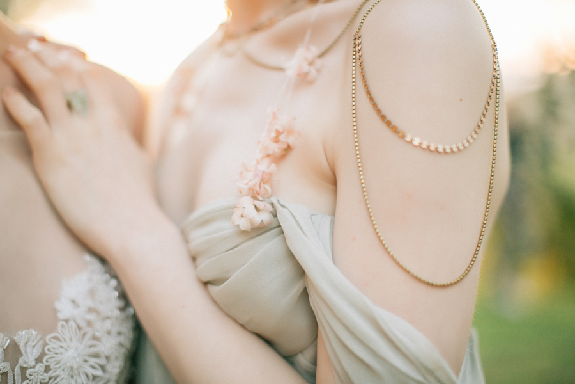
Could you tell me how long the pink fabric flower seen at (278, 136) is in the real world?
1.0 inches.
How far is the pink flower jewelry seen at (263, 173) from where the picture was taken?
10.1 inches.
